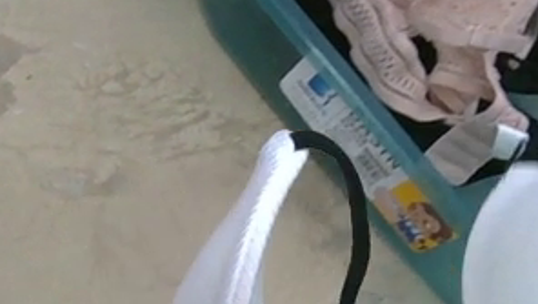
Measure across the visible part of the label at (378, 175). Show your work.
Actual size: about 12.3 cm
Edges: (291, 71), (437, 245)
Size in pixels = sqrt((437 - 291)^2 + (245 - 71)^2) = 227 px
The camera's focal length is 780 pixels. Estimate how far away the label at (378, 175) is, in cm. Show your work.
Distance from the camera = focal length * actual size / size in pixels = 780 * 12.3 / 227 = 42.3 cm
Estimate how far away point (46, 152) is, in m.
0.39
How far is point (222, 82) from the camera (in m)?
0.46
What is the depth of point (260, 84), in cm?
46.1
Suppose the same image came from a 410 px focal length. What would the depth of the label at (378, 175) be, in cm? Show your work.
Distance from the camera = focal length * actual size / size in pixels = 410 * 12.3 / 227 = 22.2 cm
